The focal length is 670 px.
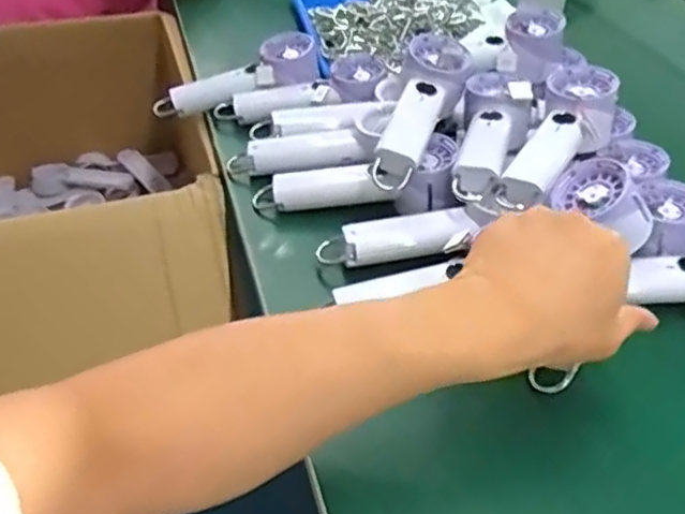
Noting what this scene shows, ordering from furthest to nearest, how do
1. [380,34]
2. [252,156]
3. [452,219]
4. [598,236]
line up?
[380,34]
[252,156]
[452,219]
[598,236]

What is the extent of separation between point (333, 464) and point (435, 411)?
0.093 metres

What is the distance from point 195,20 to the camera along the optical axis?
1064mm

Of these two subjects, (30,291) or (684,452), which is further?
(30,291)

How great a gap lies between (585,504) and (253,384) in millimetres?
320

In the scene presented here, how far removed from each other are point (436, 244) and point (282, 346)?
0.803 ft

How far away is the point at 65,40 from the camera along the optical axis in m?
1.022

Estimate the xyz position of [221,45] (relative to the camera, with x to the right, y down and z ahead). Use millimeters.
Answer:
(-201, -351, 1101)

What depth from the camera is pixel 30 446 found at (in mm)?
318

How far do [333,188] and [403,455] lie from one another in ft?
0.814

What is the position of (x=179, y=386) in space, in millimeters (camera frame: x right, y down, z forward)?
(-84, 67, 346)

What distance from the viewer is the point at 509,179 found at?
568mm

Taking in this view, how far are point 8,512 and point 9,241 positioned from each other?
0.439 m

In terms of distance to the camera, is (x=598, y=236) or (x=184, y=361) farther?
(x=598, y=236)

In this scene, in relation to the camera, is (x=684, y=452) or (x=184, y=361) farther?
(x=684, y=452)

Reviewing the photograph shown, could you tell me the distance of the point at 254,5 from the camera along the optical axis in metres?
1.105

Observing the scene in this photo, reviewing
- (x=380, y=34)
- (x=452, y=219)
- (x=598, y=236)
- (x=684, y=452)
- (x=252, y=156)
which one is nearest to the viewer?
(x=598, y=236)

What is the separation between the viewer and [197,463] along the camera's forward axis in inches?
13.87

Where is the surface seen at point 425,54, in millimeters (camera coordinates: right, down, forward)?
(83, -204, 669)

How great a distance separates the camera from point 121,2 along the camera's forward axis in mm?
1114

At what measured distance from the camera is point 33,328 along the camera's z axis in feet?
2.443

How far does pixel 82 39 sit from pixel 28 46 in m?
0.079

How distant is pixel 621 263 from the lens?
39.8 centimetres
